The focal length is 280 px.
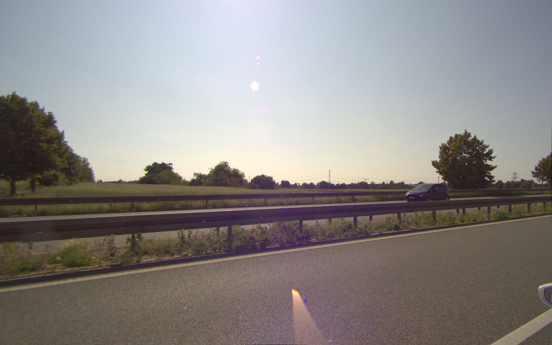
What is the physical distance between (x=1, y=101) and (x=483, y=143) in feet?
164

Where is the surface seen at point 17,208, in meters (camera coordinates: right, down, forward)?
(-11.79, 1.49, 12.83)

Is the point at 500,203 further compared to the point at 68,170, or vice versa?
the point at 68,170

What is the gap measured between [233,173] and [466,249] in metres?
51.6

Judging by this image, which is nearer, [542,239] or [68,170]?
[542,239]

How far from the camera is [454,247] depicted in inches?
240

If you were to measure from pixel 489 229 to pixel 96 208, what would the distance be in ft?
53.1

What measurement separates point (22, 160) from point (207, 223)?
2320 cm

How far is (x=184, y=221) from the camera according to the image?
18.8 ft

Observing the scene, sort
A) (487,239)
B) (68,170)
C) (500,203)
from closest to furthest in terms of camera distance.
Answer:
1. (487,239)
2. (500,203)
3. (68,170)

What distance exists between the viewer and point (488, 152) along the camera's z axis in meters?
37.7

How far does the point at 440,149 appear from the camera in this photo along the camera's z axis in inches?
1576

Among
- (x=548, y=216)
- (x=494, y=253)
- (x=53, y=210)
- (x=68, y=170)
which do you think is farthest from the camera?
(x=68, y=170)

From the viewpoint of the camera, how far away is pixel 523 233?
25.7ft

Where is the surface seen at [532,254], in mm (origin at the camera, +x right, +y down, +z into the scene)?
(5075, 1520, 5643)

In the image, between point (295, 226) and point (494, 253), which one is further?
point (295, 226)

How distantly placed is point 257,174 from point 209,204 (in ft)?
101

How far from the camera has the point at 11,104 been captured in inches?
820

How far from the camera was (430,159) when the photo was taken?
40.5 metres

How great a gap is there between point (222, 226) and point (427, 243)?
496 centimetres

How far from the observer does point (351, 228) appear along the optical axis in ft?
25.5

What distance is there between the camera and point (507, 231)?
7.76 meters

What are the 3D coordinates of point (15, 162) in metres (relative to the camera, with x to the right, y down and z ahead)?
(-18.93, -0.85, 20.39)
